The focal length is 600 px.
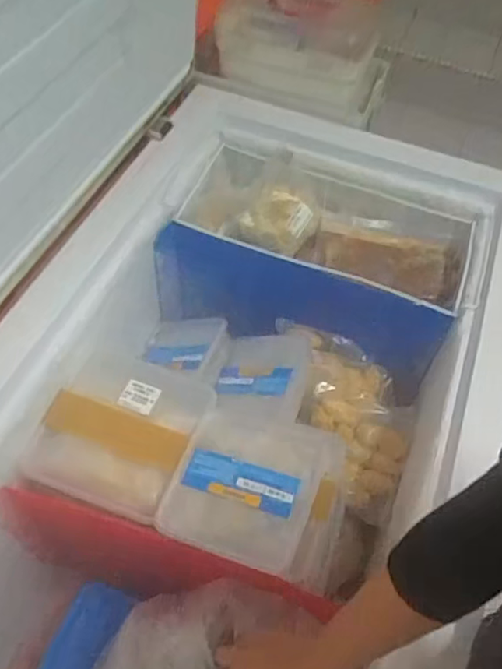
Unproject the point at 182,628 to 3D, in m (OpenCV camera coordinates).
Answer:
(-0.077, 0.331, 0.660)

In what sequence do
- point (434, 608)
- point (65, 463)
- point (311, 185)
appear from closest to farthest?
1. point (434, 608)
2. point (65, 463)
3. point (311, 185)

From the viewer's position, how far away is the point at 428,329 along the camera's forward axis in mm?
900

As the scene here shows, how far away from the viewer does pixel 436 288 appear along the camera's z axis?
97.8 cm

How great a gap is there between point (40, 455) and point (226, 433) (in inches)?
9.53

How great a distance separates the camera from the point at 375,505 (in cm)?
88.2

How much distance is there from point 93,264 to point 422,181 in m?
0.55

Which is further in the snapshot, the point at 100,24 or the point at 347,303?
the point at 347,303

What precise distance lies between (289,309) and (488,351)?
1.065ft

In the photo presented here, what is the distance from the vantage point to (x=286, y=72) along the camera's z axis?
3.398 ft

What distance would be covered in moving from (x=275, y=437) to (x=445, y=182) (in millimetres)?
535

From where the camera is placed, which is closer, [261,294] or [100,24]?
[100,24]

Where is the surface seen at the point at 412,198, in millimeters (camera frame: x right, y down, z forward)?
(273, -229, 1010)

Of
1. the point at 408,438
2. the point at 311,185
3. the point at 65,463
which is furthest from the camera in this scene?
the point at 311,185

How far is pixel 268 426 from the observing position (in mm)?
767

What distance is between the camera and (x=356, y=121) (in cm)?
105.6

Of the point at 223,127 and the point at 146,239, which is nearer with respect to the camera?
the point at 146,239

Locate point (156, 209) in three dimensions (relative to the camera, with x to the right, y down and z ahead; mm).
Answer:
(-146, -192, 924)

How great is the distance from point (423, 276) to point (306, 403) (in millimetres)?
294

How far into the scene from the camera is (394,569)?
46.1 centimetres

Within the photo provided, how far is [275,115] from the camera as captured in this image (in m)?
1.06

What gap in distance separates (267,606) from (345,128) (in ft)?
2.56

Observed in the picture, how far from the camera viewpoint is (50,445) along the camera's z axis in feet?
2.53
